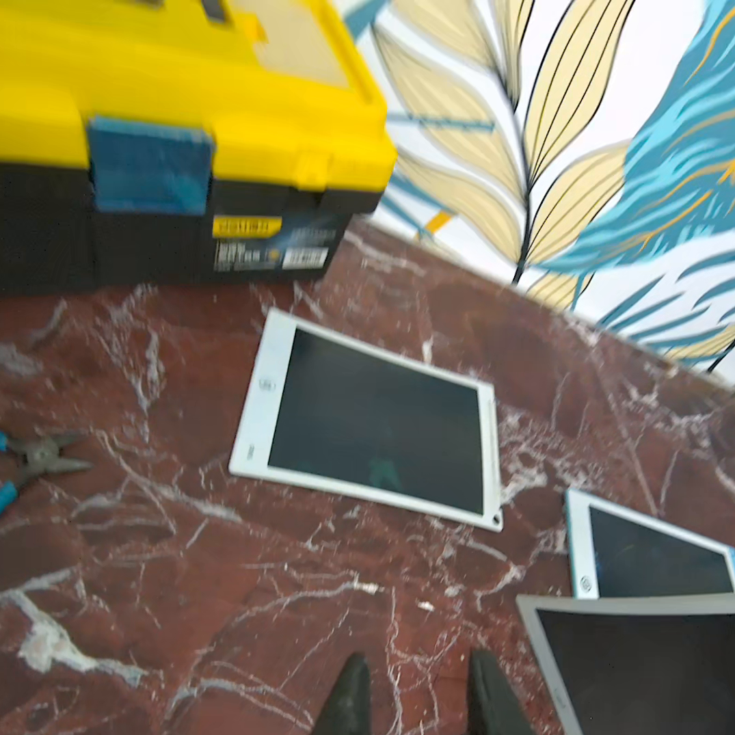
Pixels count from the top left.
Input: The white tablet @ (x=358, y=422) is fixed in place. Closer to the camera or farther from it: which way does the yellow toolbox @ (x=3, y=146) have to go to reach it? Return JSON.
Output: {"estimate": "farther"}
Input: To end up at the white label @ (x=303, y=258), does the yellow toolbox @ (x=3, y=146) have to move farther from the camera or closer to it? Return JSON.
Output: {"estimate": "farther"}
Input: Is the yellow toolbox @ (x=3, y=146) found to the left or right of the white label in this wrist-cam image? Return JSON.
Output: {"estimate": "left"}
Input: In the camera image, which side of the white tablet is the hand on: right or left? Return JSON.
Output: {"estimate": "right"}
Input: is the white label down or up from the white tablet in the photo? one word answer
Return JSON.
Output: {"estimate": "up"}
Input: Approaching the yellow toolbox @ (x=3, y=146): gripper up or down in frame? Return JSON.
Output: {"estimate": "up"}
